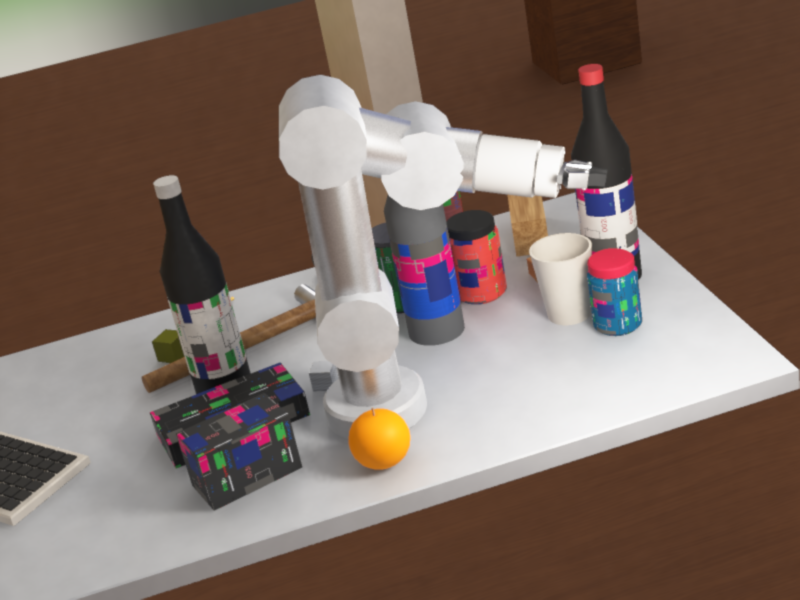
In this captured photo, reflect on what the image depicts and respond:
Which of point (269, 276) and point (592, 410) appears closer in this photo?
point (592, 410)

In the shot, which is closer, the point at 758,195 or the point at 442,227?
the point at 442,227

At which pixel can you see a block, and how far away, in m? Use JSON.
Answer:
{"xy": [168, 346], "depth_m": 1.829}

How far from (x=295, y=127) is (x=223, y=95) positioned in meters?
3.910

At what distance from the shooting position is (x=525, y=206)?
76.89 inches

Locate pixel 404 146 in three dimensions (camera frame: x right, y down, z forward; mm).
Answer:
(5, -171, 1497)

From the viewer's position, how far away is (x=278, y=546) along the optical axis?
1.476 metres

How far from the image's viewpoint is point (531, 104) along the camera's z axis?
4.563m

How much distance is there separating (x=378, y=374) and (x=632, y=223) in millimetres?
431

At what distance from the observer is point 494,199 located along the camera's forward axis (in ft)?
12.961

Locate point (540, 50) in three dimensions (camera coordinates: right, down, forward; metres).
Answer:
(0.501, -0.890, 4.784)

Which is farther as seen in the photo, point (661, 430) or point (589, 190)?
point (589, 190)

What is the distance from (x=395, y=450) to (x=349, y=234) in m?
0.248

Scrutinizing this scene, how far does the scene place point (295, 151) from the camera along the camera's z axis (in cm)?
142.1

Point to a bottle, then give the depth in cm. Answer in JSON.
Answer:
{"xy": [610, 152], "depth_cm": 171.8}

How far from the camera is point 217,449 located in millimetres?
1500

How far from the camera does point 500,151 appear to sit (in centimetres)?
151.2

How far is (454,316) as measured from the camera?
1755 millimetres

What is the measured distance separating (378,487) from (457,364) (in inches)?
10.11
